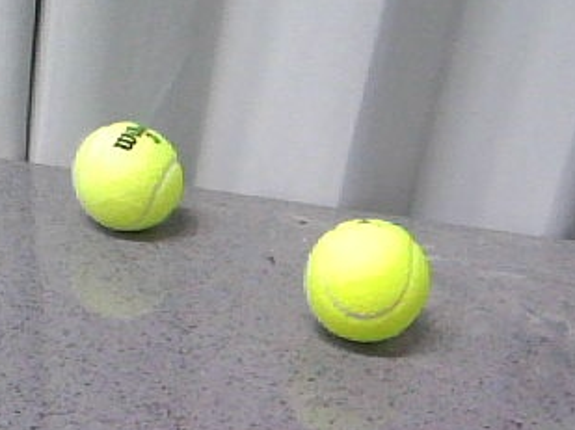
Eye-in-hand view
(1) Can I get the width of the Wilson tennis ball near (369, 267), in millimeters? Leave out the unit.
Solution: 66
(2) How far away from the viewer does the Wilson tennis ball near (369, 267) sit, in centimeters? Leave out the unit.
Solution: 47.0
